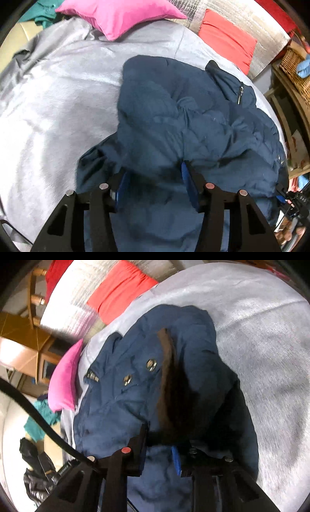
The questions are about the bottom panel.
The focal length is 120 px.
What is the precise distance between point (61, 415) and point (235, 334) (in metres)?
0.93

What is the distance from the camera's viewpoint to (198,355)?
10.0 cm

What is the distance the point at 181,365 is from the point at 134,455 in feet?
0.28

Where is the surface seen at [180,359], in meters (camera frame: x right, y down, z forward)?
(0.023, -0.035, 0.108)

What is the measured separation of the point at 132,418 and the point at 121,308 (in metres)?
0.64

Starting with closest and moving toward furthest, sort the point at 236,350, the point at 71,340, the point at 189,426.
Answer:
the point at 189,426 < the point at 236,350 < the point at 71,340

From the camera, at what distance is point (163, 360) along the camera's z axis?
0.11 metres

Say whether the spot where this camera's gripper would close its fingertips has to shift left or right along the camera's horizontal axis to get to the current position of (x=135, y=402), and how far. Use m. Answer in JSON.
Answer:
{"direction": "left", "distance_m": 0.026}

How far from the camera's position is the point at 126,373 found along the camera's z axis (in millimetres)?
151

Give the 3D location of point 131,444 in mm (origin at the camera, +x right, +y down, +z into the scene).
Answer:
(-21, 39, 89)

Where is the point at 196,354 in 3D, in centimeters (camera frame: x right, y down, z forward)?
(3.7, -3.9, 10.1)

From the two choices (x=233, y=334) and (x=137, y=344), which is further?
(x=137, y=344)

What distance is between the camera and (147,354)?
13.9cm

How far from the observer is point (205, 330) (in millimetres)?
106

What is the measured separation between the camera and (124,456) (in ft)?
0.23

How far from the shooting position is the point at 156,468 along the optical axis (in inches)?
4.76

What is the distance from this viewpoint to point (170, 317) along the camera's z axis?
0.14 metres

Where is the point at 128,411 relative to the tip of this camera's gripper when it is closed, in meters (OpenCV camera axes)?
(-0.035, -0.018, 0.007)

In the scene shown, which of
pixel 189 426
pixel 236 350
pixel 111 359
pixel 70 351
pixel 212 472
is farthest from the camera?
pixel 70 351

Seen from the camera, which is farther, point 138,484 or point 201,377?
point 138,484

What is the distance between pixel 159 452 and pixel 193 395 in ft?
0.25

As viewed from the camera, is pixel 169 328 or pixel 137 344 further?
pixel 137 344

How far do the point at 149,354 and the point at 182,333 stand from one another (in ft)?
0.15

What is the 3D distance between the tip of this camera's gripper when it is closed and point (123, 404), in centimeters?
5.2

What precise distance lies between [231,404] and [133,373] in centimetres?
11.6

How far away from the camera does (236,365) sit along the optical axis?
11.3 cm

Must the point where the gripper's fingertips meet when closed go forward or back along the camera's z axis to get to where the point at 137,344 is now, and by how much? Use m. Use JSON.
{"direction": "forward", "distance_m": 0.056}
